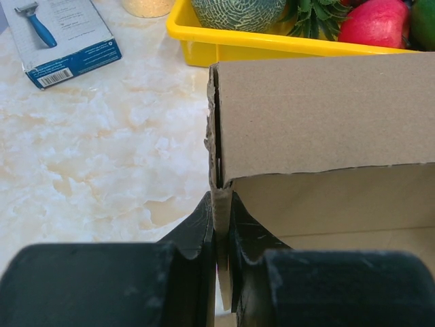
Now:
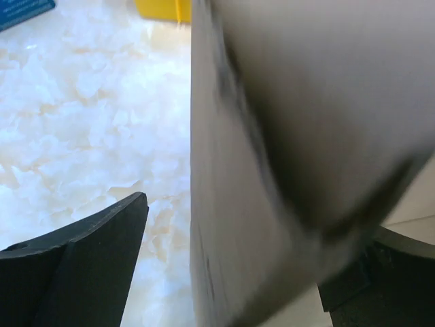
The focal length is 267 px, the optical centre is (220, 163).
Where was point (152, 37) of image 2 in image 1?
[195, 80]
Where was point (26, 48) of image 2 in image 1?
[94, 87]
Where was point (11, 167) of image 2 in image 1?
[68, 178]
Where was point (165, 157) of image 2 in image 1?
[197, 178]
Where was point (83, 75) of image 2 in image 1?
[135, 108]
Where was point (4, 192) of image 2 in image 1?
[59, 198]
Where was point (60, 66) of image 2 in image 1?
[118, 101]
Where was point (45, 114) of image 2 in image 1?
[101, 137]
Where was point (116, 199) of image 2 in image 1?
[151, 211]
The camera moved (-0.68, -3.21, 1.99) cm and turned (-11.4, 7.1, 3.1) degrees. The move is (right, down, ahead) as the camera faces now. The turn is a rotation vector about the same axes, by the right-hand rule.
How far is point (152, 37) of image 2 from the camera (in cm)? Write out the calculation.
Same point in image 1: (195, 80)
Lens distortion: small
Corrected for the turn = (195, 80) rotated by (11.4, -7.1, -3.1) degrees = (151, 17)
Disparity in y = 17 − 37 = -20 px
Pixels from centre = 17 − 163 = -146 px
Depth = (focal length × move down − pixels from centre × move ahead) / disparity = (267 × (-3.21) − (-146) × 1.99) / (-20) = (-857.07 − (-290.54)) / (-20) = -566.53 / (-20) = 28.3 cm
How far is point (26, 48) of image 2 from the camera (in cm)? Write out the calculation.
Same point in image 1: (94, 87)
Lens distortion: small
Corrected for the turn = (94, 87) rotated by (11.4, -7.1, -3.1) degrees = (31, 26)
Disparity in y = 26 − 48 = -22 px
Pixels from centre = 26 − 163 = -137 px
Depth = (focal length × move down − pixels from centre × move ahead) / disparity = (267 × (-3.21) − (-137) × 1.99) / (-22) = (-857.07 − (-272.63)) / (-22) = -584.44 / (-22) = 26.6 cm
